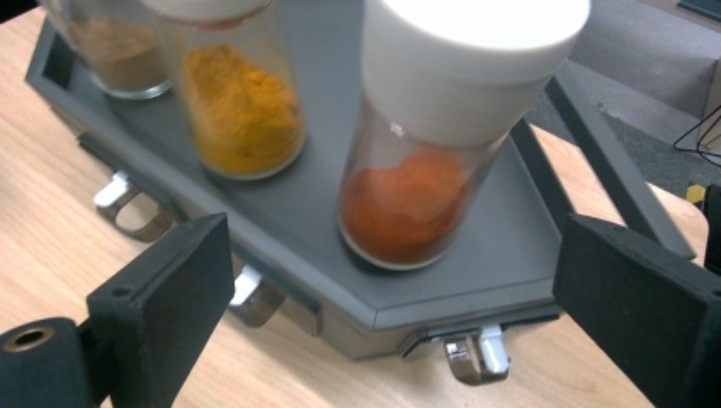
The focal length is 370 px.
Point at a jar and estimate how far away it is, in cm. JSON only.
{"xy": [228, 63], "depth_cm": 14.3}
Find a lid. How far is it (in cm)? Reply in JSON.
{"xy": [465, 56], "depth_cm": 8.8}
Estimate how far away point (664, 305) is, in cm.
6.4
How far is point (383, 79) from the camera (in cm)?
10.7
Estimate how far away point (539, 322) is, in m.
0.199
